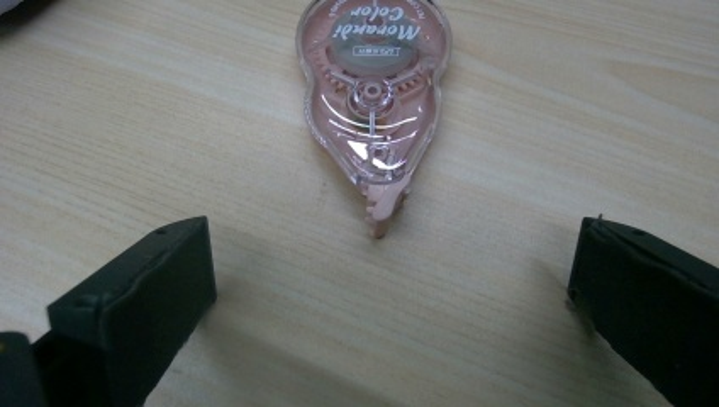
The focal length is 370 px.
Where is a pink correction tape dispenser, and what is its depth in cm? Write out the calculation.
Location: (373, 44)
Endpoints: (307, 118), (436, 118)
Apparent span = 436 − 307 = 129 px
Actual span ≈ 3.9 cm
Distance from the camera = focal length × actual span / apparent span = 370 × 3.9 / 129 = 11.2 cm
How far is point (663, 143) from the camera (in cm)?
11.9
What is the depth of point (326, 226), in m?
0.107
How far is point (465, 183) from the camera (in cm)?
11.3
